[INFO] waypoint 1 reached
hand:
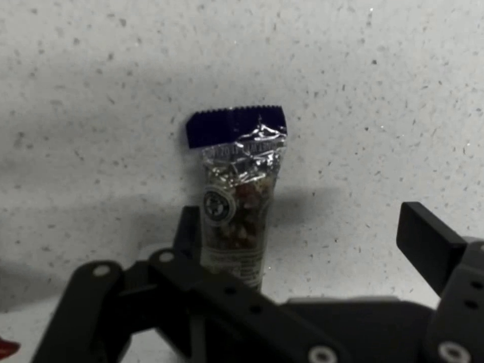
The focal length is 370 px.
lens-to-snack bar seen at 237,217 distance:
0.172 m
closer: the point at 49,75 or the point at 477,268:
The point at 477,268
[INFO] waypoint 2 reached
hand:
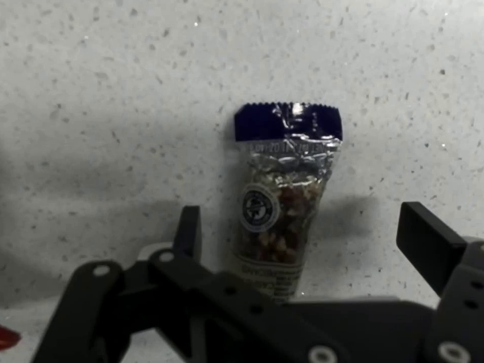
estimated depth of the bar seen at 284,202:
0.151 m
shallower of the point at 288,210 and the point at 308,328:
The point at 308,328
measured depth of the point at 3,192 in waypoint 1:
0.164 m
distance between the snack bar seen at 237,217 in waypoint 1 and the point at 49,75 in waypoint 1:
0.101 m
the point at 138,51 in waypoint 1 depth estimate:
0.150 m
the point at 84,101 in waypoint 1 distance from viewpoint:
0.155 m
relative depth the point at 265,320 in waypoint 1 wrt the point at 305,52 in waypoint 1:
-0.084 m
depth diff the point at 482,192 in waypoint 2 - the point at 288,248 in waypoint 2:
0.025 m
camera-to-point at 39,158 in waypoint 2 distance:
0.151 m
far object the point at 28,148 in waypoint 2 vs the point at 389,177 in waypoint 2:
The point at 389,177 in waypoint 2
